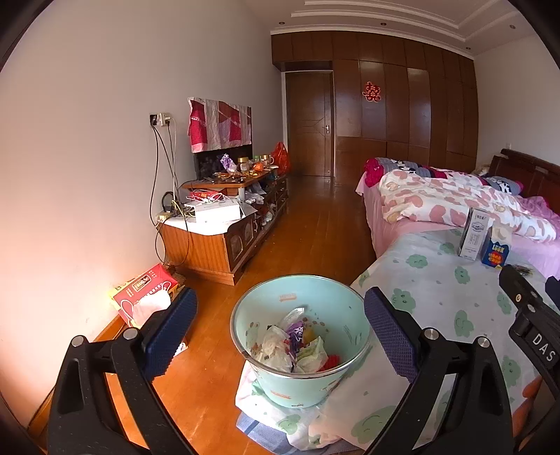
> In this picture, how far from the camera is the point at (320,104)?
Looking through the camera, the point at (320,104) is about 3.40m away.
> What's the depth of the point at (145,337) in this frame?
The distance from the camera to the point at (145,337) comes out to 0.07m.
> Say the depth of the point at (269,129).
From where the picture was taken, the point at (269,129) is about 3.08m away.
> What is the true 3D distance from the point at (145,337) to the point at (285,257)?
A straight line from the point at (145,337) to the point at (285,257) would be 1.49m long.
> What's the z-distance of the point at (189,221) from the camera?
In this image, the depth of the point at (189,221) is roughly 1.12m.
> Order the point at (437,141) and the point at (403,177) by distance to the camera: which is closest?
Of the point at (437,141) and the point at (403,177), the shallower in depth is the point at (403,177).
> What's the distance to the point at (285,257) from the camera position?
The depth of the point at (285,257) is 1.54m.
